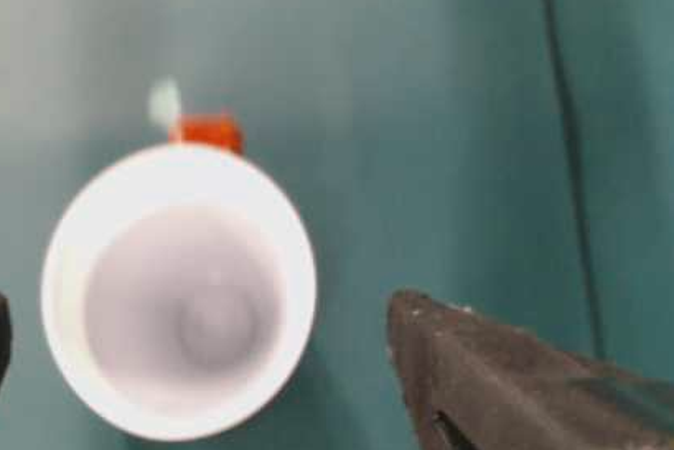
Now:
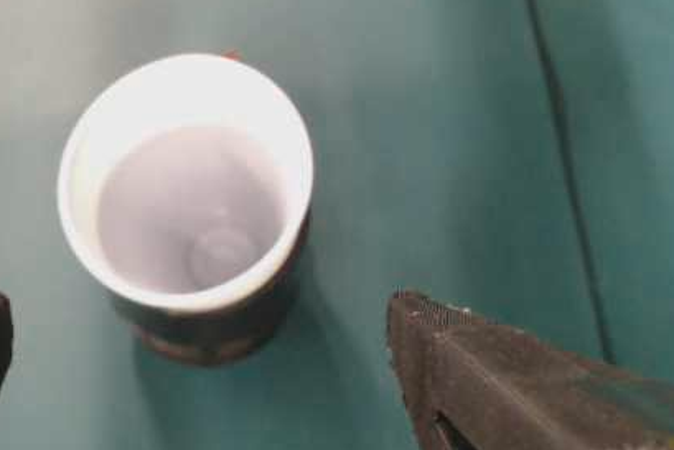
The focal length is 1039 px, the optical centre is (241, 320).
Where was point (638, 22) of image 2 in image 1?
[664, 44]
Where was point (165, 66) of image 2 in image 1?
[154, 156]
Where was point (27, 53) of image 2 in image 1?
[3, 77]
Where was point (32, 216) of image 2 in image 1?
[12, 267]
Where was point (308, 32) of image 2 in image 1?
[308, 54]
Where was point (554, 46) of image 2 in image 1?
[572, 73]
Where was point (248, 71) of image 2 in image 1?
[244, 169]
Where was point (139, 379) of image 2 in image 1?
out of view
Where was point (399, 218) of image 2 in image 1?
[401, 271]
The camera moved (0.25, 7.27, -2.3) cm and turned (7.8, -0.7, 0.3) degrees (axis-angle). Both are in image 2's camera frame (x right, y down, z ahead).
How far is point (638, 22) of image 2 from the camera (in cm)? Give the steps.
In image 1: (664, 44)
Lens distortion: small
Without the rotation = (664, 44) rotated by (-7.8, 0.7, -0.3) degrees = (666, 188)
Shift in y = 188 - 22 = 166 px
Pixels from centre = 188 - 320 = -132 px
Depth = (focal length * move down - pixels from centre * move ahead) / shift = (1039 * 7.27 - (-132) * (-2.3)) / 166 = (7553.53 - 303.6) / 166 = 7249.93 / 166 = 43.7 cm
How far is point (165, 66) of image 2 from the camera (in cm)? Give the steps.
In image 1: (154, 156)
Lens distortion: small
Without the rotation = (154, 156) rotated by (-7.8, 0.7, -0.3) degrees = (167, 299)
Shift in y = 299 - 66 = 233 px
Pixels from centre = 299 - 320 = -21 px
Depth = (focal length * move down - pixels from centre * move ahead) / shift = (1039 * 7.27 - (-21) * (-2.3)) / 233 = (7553.53 - 48.3) / 233 = 7505.23 / 233 = 32.2 cm
